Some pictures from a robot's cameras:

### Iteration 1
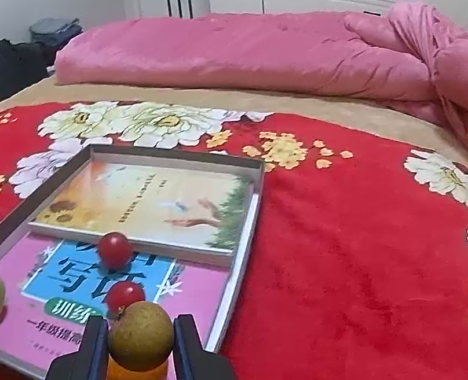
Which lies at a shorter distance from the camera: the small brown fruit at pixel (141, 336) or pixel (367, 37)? the small brown fruit at pixel (141, 336)
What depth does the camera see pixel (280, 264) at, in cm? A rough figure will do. 30 centimetres
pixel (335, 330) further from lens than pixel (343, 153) no
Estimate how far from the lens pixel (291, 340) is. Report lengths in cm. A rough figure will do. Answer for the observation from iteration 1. 23 centimetres

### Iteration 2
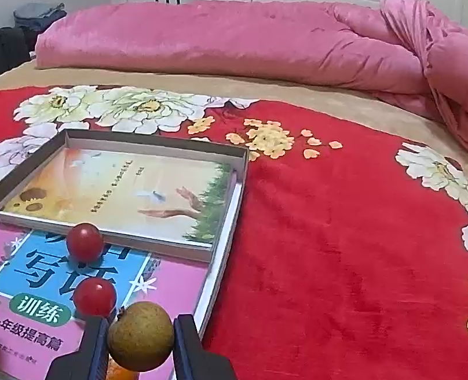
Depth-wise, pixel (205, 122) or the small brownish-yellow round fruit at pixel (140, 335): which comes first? the small brownish-yellow round fruit at pixel (140, 335)
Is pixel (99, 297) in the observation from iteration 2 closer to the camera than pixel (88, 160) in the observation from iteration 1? yes
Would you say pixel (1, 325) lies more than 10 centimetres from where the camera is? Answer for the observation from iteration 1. yes
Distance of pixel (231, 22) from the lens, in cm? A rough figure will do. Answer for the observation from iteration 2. 76 centimetres
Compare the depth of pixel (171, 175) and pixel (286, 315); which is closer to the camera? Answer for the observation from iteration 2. pixel (286, 315)
